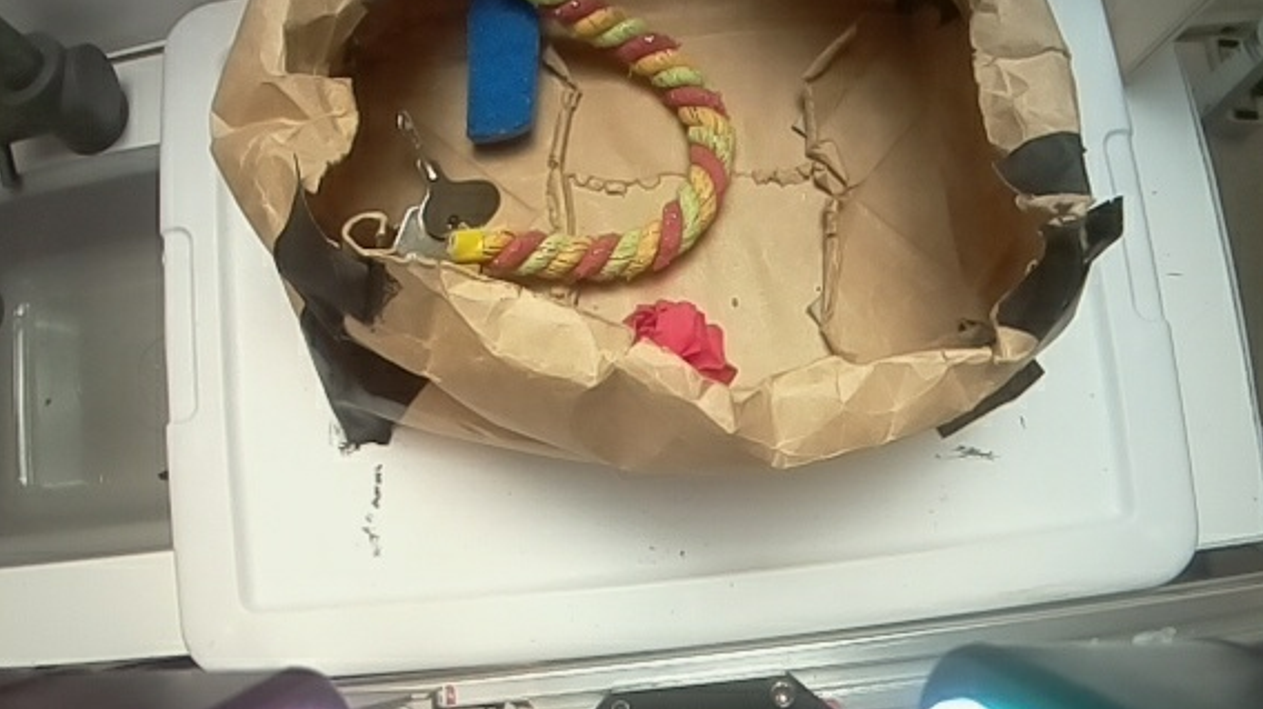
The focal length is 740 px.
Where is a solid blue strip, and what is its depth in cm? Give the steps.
Pixel: (501, 56)
Edges: (468, 57), (539, 57)
Size in pixels = 539 - 468 = 71 px
Physical size: about 2.9 cm
Depth = focal length * physical size / size in pixels = 740 * 2.9 / 71 = 30.2 cm
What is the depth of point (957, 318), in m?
0.30
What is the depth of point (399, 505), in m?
0.31
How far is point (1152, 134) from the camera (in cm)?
31.6
